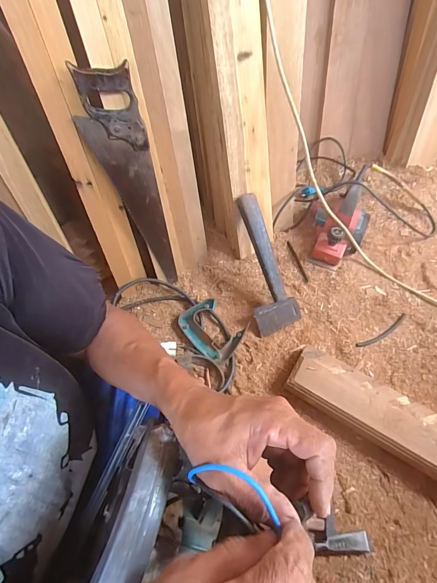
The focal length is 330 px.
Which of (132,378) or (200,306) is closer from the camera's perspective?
(132,378)

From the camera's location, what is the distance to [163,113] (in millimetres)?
622

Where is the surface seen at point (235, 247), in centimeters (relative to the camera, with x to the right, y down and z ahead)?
(4.5, -12.1, 91.5)

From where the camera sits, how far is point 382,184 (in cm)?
109.5

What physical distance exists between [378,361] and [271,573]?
0.73m

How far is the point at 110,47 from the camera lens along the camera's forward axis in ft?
1.68

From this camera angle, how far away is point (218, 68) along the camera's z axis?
2.126 feet

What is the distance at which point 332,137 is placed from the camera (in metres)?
1.08

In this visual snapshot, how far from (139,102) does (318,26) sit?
0.81 m

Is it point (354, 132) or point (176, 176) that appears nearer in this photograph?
point (176, 176)

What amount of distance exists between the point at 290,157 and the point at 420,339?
0.56 meters

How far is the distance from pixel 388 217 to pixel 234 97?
2.025 feet

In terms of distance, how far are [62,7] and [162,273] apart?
1.699 feet

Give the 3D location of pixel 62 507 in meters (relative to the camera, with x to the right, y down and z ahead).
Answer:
(-0.170, 0.236, 0.366)

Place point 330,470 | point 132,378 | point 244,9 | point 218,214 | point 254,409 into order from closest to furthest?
point 330,470 < point 254,409 < point 132,378 < point 244,9 < point 218,214

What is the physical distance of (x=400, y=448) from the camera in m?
0.68

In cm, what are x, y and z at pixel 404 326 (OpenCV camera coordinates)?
(47.4, 8.8, 85.2)

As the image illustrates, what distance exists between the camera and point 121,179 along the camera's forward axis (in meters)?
0.65

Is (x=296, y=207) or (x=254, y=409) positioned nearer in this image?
(x=254, y=409)

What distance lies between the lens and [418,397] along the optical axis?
77.8cm

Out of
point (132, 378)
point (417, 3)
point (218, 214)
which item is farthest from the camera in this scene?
point (417, 3)

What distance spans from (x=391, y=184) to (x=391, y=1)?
1.744 ft

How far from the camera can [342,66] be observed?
3.364 feet
